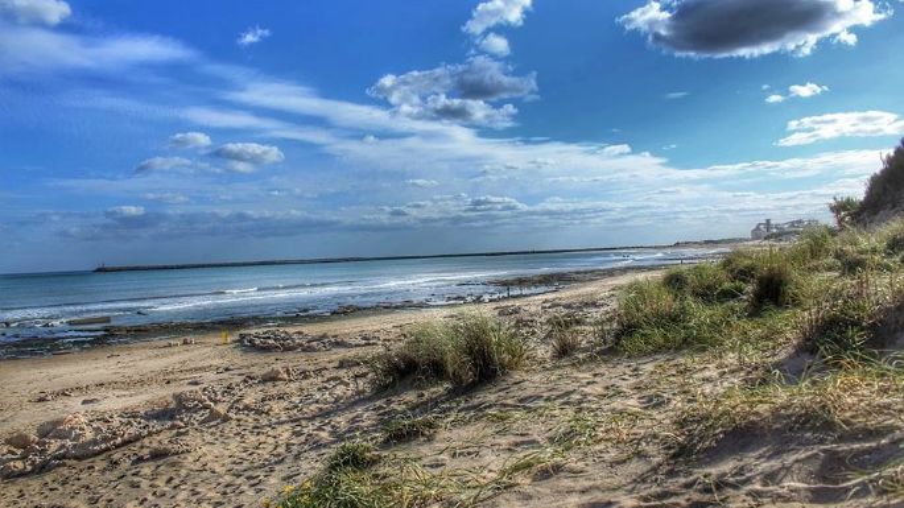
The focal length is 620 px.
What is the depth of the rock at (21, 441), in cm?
703.1
